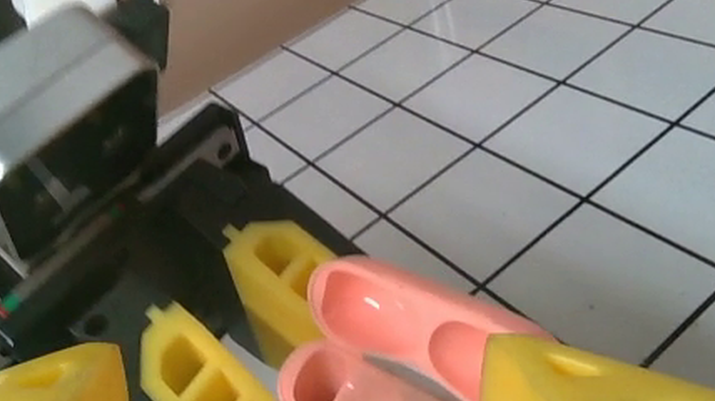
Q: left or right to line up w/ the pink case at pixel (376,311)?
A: right
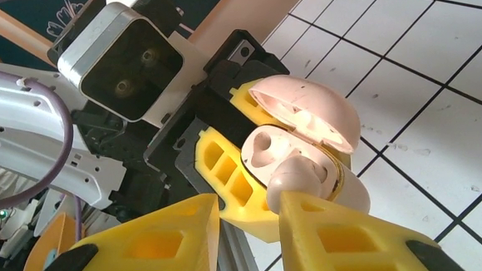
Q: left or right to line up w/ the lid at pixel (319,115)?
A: right
